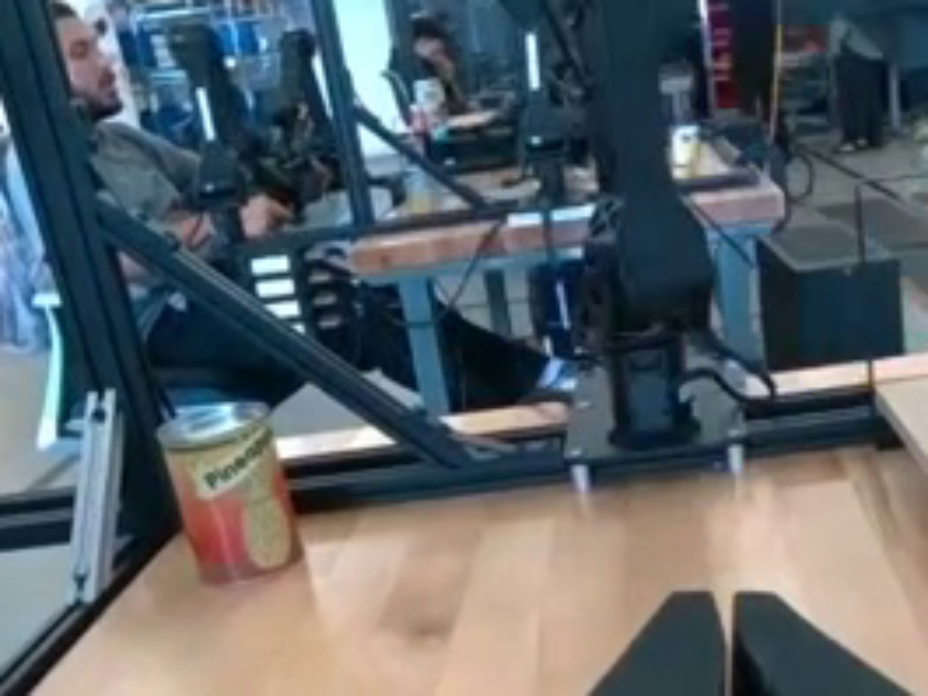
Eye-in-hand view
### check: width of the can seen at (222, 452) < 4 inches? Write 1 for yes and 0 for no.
1

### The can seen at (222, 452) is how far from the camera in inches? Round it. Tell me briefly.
I'd say 27 inches.

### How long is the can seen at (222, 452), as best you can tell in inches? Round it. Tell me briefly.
Roughly 4 inches.

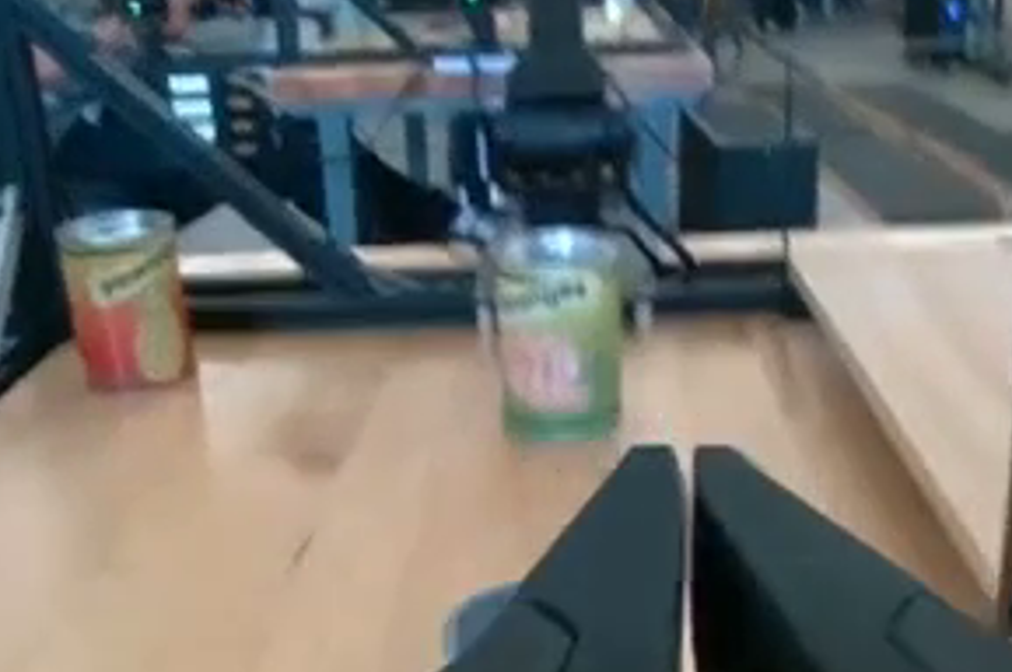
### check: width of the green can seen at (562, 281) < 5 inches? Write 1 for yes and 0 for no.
1

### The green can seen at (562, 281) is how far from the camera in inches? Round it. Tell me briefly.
I'd say 23 inches.

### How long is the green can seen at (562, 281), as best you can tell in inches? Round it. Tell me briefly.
Roughly 4 inches.

